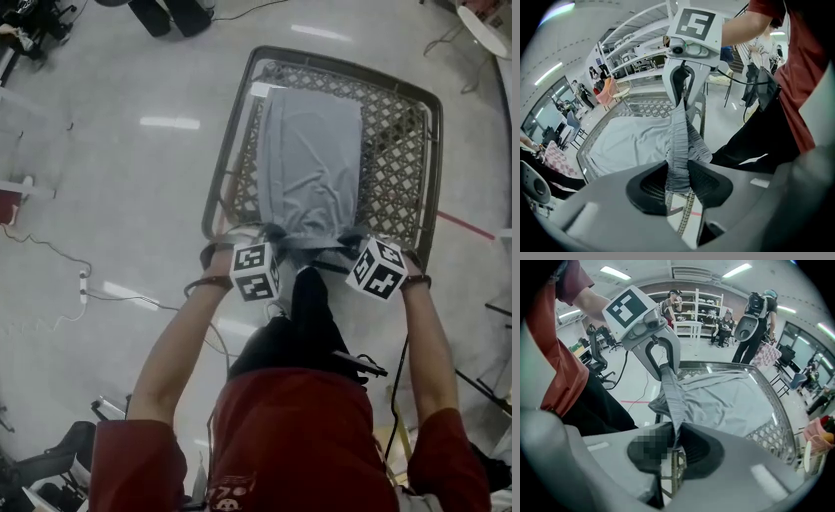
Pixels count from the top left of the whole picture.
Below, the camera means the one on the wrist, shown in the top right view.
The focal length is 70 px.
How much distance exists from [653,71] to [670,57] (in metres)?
1.822

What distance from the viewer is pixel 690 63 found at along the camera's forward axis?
12.2 centimetres

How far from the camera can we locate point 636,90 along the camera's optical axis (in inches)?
84.58

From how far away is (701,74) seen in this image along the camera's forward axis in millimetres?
122

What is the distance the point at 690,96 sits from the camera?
0.141 metres

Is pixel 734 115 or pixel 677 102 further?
pixel 734 115

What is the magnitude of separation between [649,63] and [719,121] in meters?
4.134

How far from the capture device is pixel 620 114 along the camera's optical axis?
1.380 ft

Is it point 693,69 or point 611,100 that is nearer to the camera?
point 693,69

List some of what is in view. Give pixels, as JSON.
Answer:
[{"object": "waistband", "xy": [678, 163]}]

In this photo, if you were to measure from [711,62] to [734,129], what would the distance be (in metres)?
1.273

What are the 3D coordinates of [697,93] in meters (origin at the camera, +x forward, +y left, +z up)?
(0.137, -0.041, 0.060)

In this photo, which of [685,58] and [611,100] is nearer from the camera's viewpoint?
[685,58]

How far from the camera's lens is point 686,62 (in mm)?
124

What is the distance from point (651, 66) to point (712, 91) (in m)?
3.405

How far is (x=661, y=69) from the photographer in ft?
4.814

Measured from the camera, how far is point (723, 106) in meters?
1.354

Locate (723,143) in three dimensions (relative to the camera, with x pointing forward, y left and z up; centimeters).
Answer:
(91.8, -64.4, -27.0)
